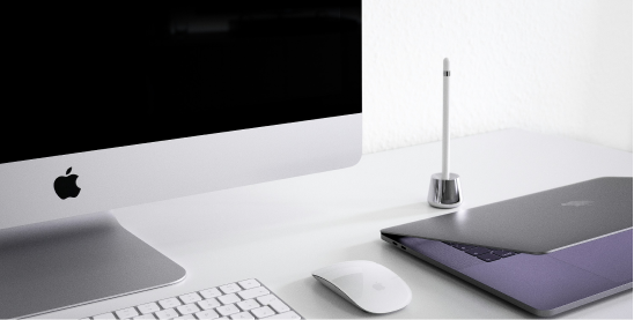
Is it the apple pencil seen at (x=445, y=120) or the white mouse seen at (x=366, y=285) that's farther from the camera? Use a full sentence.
Of the apple pencil seen at (x=445, y=120) and the white mouse seen at (x=366, y=285), the camera is farther from the apple pencil.
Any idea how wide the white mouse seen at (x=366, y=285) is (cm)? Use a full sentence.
The width of the white mouse seen at (x=366, y=285) is 4.9 centimetres.
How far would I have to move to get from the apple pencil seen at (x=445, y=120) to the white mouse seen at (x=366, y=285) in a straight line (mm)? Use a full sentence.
The real-world distance between the apple pencil seen at (x=445, y=120) and the white mouse seen at (x=366, y=285) is approximately 362 millimetres.
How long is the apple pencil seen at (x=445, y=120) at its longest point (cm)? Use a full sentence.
Tip to tip, the apple pencil seen at (x=445, y=120) measures about 16.0 centimetres.
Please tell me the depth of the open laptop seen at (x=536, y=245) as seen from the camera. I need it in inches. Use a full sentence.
Along the camera's viewing axis, the open laptop seen at (x=536, y=245) is 40.8 inches out.
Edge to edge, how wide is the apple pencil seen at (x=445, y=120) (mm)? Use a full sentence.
The real width of the apple pencil seen at (x=445, y=120) is roughly 8 millimetres.
